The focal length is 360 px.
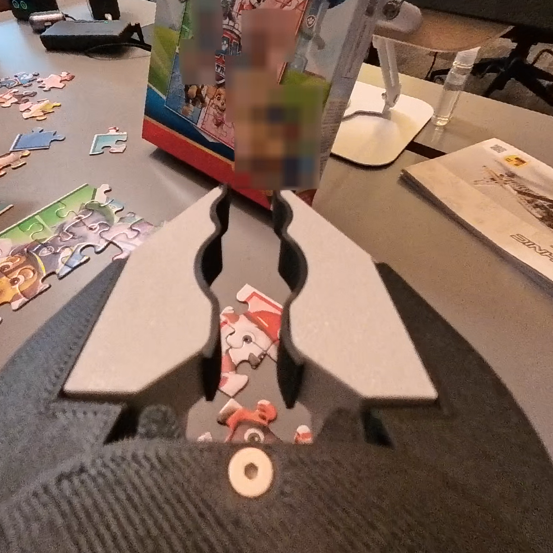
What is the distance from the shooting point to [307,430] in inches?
8.17

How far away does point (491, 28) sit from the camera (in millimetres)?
220

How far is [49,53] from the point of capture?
0.481 meters

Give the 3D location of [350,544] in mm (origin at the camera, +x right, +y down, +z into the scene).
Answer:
(8, 31, 50)

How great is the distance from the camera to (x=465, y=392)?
0.070 metres

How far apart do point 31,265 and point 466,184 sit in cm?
36.6

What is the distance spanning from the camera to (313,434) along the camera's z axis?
20.7 centimetres

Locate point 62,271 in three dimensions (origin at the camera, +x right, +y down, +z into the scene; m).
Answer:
(-0.157, -0.006, 0.256)

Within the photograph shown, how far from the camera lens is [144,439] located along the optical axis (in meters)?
0.060

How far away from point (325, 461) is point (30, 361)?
0.056 m

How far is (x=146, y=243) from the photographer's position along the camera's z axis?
0.097 meters

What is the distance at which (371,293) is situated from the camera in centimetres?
8.8

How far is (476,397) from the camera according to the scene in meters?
0.070

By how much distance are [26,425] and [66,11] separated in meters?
0.853

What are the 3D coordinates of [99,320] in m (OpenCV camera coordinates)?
(-0.038, 0.008, 0.077)
